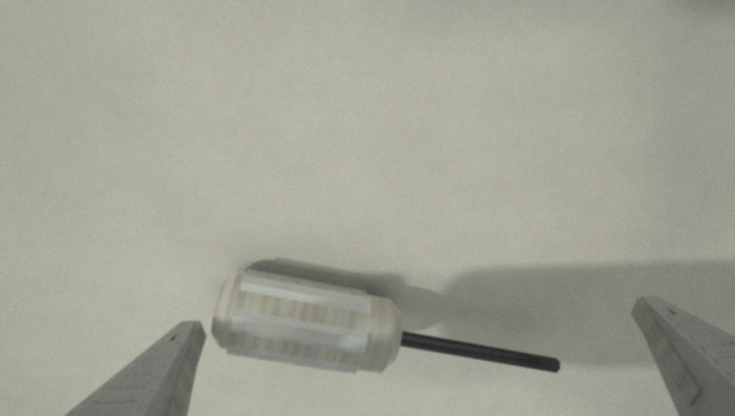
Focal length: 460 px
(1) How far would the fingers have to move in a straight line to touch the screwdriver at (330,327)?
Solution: 22mm.
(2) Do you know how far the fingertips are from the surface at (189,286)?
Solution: 67mm.
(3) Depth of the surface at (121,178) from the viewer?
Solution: 110mm.
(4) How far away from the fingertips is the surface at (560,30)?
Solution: 72mm.
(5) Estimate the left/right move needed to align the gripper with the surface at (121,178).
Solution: 71mm left.
